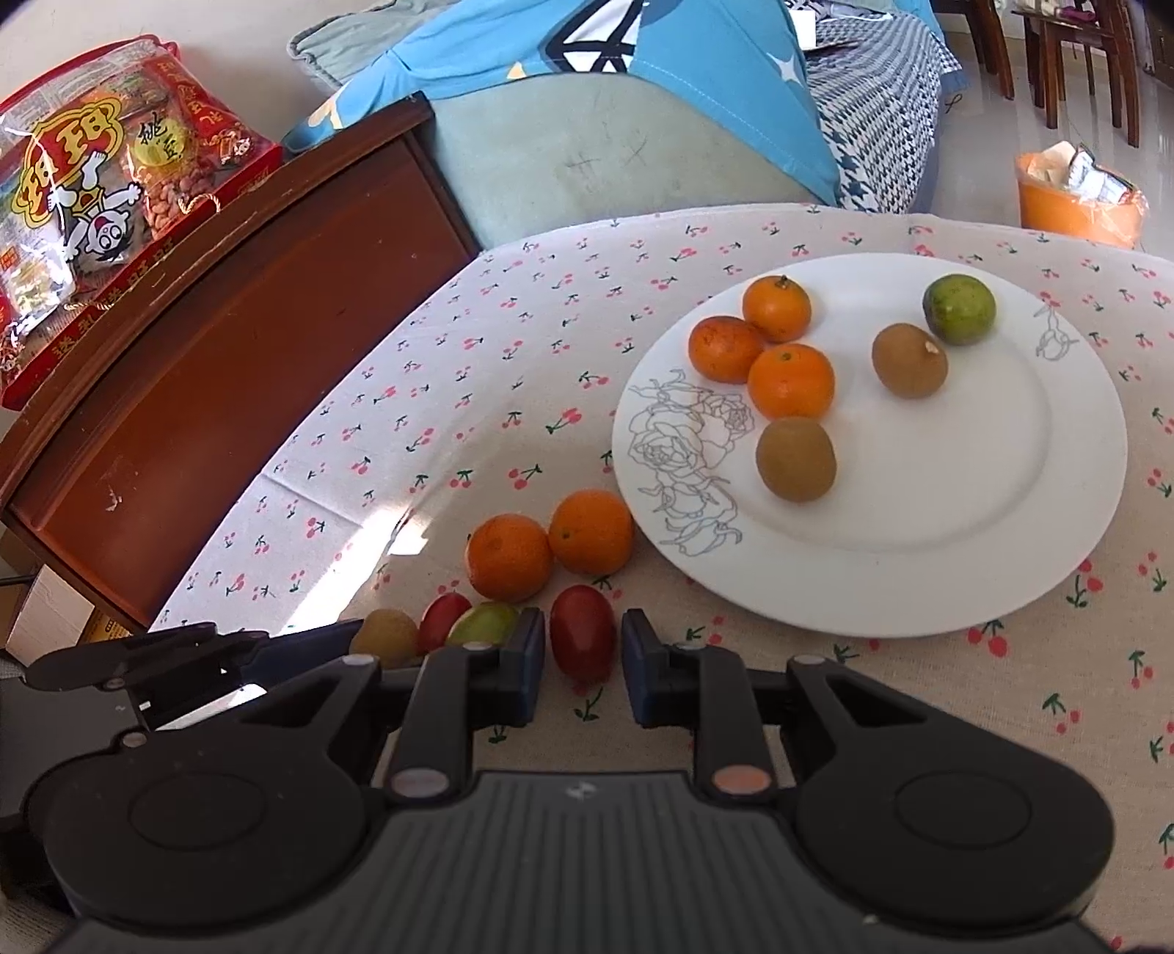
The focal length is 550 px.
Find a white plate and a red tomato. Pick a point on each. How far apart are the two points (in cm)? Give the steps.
White plate: at (968, 498), depth ≈ 14.3 cm
Red tomato: at (580, 614), depth ≈ 16.3 cm
Gap across the image ≈ 12.9 cm
Depth gap = 16.3 - 14.3 = 2.0 cm
Straight-line distance = √(gap across the image² + depth gap²) = √(12.9² + 2.0²) = 13.1 cm
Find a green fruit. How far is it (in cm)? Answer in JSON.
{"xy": [960, 306], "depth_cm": 16.7}
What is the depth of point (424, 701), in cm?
7.5
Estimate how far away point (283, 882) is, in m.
0.04
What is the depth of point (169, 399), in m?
0.30
